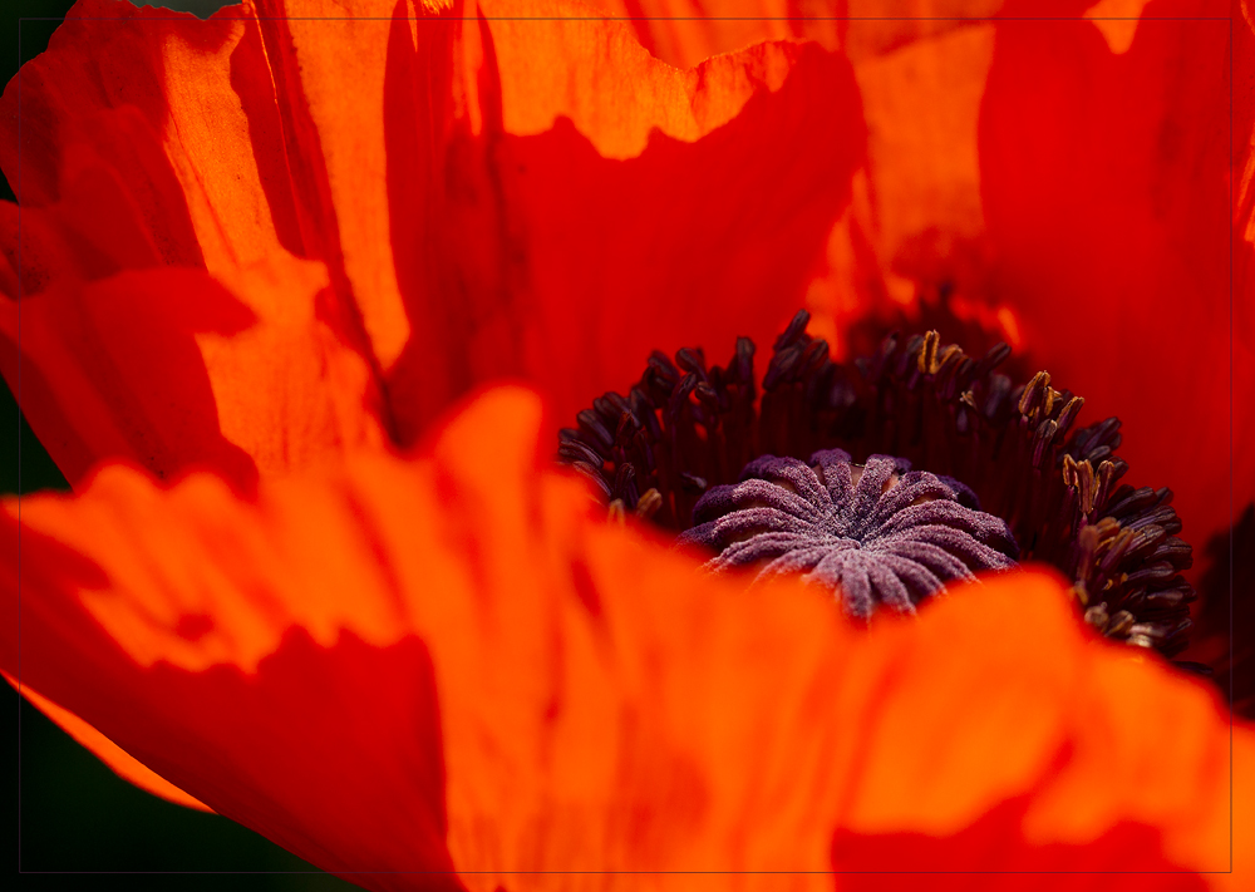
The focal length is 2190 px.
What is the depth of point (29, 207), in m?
0.13
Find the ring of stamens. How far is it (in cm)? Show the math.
Position in the image: (910, 427)
Edge pixels: (594, 402), (1176, 522)
Size in pixels = √((1176 − 594)² + (522 − 402)²) = 594 px
Physical size ≈ 4.3 cm
Depth = focal length × physical size ÷ size in pixels = 2190 × 4.3 ÷ 594 = 15.9 cm
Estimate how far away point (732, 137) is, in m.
0.14
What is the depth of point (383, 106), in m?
0.14
